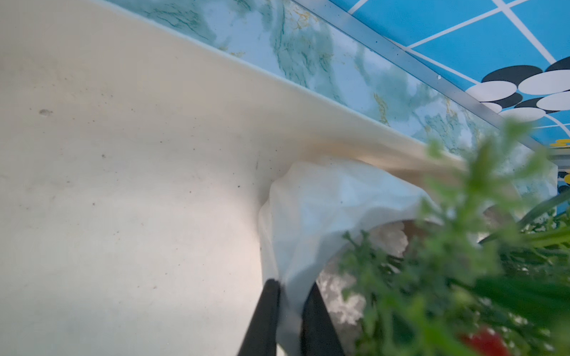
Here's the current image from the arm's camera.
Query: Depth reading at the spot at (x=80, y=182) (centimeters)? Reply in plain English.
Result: Depth: 12.0 centimeters.
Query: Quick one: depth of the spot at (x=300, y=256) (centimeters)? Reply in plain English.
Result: The depth is 8.9 centimeters.
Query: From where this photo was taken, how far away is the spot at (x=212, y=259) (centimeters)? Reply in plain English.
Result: That's 15.1 centimeters.
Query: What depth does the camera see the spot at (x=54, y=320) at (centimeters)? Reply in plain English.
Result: Estimated at 11.9 centimeters.
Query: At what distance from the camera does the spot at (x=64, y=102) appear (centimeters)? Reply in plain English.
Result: Roughly 11.4 centimeters from the viewpoint.
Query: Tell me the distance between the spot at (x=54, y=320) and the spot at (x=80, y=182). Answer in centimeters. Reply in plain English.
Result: ~6.1 centimeters
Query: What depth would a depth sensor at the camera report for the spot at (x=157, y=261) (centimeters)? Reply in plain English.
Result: Depth: 13.7 centimeters.
